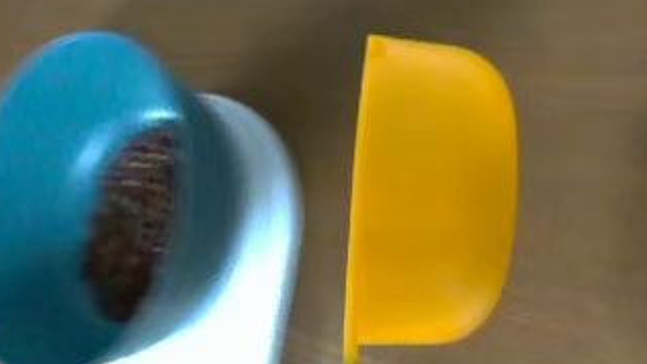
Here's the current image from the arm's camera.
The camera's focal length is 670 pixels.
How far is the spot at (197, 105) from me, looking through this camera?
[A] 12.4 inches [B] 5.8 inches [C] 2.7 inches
[A] 12.4 inches

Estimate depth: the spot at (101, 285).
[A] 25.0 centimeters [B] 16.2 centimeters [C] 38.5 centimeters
[C] 38.5 centimeters

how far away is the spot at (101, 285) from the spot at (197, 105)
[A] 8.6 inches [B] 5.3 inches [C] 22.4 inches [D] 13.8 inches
[B] 5.3 inches

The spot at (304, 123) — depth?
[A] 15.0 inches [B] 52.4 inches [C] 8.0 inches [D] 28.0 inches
[A] 15.0 inches

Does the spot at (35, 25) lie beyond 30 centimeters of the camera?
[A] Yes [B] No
[A] Yes

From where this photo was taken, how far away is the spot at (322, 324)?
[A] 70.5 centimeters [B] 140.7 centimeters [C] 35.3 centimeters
[C] 35.3 centimeters

